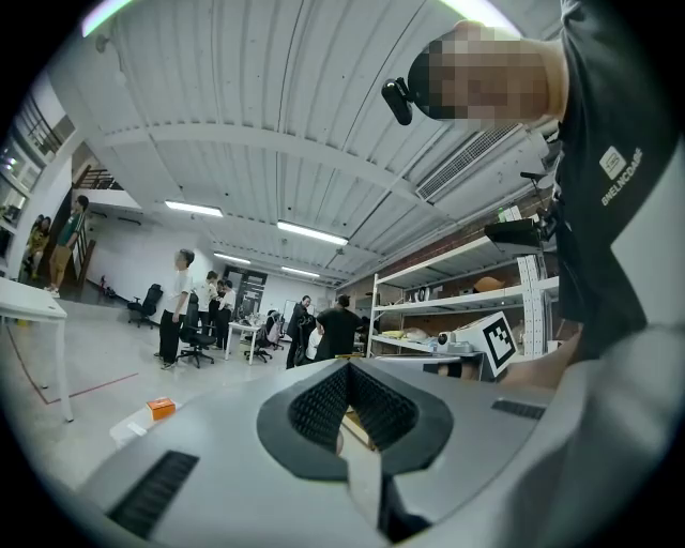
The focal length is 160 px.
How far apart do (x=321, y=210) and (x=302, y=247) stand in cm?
171.9

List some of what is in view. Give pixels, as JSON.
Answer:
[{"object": "orange box", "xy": [162, 407]}]

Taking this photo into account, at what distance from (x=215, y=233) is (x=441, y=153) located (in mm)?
5221

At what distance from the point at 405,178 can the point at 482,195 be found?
2.999 feet

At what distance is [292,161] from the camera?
1.674 meters

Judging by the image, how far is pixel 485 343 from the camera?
143mm

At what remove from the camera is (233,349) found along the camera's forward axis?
332.0 centimetres

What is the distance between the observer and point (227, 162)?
162.6cm

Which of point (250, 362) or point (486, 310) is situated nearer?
point (486, 310)

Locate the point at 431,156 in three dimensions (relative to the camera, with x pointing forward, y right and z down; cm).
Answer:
(135.6, 93.2, -128.0)

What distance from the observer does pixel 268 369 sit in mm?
2700

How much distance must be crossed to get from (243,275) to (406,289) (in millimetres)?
5351

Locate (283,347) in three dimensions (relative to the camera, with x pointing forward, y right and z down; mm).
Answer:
(4659, -1919, 2221)

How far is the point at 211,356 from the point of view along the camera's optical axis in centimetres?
241.5

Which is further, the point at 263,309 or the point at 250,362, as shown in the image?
the point at 263,309

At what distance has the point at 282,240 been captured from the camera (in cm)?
379.8

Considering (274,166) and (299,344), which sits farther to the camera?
(299,344)

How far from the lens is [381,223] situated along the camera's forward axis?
2.706 m
